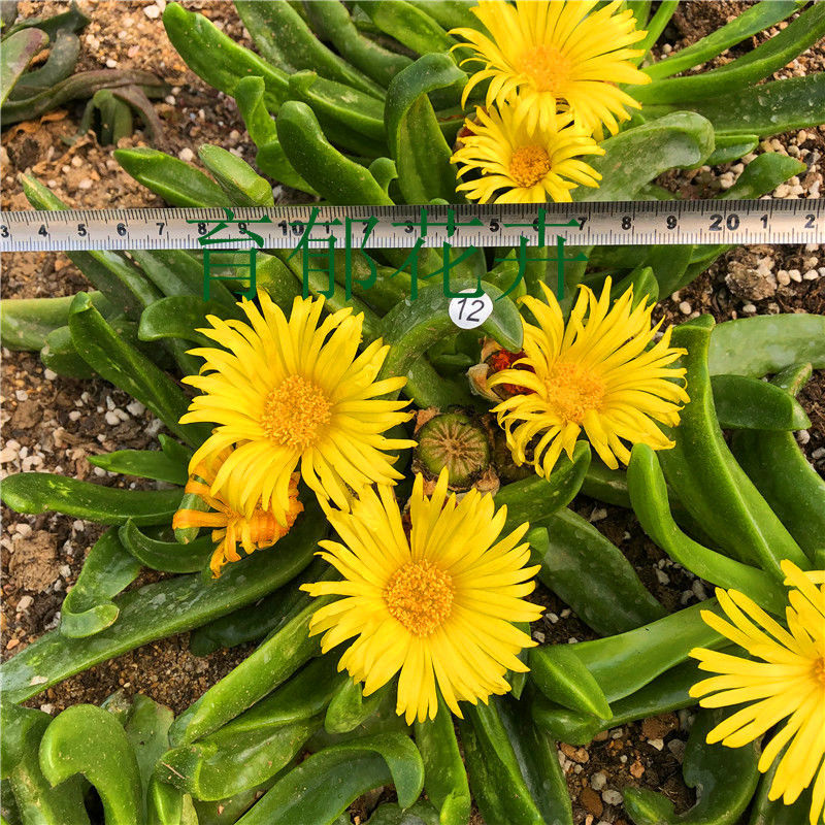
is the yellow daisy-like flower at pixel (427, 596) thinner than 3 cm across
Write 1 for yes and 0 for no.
0
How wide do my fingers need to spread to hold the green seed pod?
1.8 cm
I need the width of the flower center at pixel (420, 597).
1.7 cm wide.
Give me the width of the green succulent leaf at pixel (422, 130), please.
Roughly 1.4 cm.
